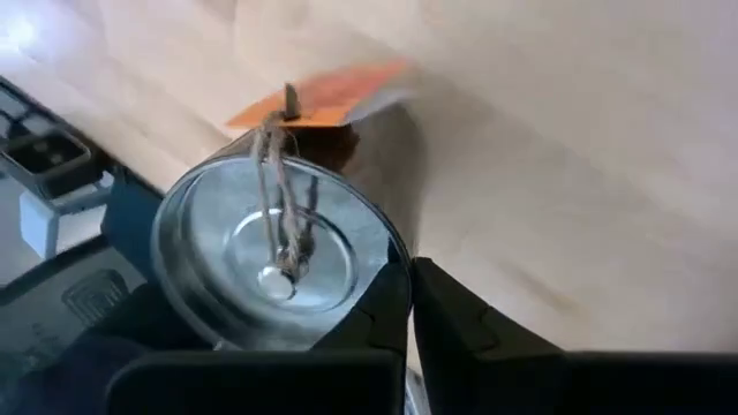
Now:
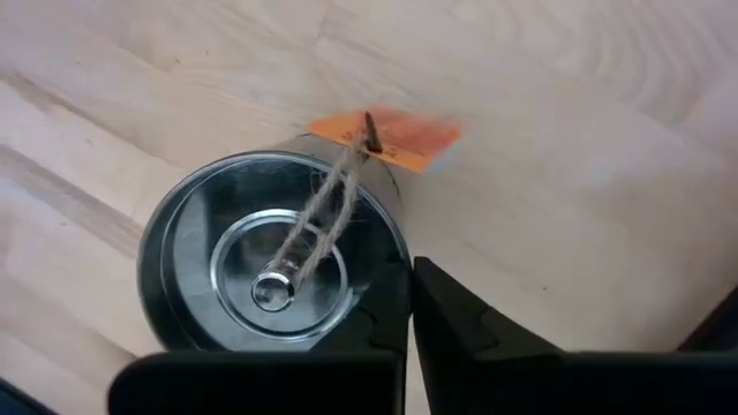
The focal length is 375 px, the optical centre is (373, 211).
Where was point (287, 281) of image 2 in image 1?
moved
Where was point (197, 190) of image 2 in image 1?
moved
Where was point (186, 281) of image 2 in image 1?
moved
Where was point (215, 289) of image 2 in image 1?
moved
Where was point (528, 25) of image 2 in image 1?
out of view
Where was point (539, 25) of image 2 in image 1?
out of view
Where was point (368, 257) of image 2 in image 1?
moved
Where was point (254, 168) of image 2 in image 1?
moved
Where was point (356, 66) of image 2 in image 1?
out of view
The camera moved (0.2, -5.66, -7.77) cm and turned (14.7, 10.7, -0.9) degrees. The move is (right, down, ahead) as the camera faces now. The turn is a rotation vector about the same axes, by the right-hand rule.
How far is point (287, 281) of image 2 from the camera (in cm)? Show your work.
Match in image 1: it moved, so can't triangulate
Estimated depth: about 9.6 cm
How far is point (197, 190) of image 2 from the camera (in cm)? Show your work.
Match in image 1: it moved, so can't triangulate
Estimated depth: about 10.6 cm
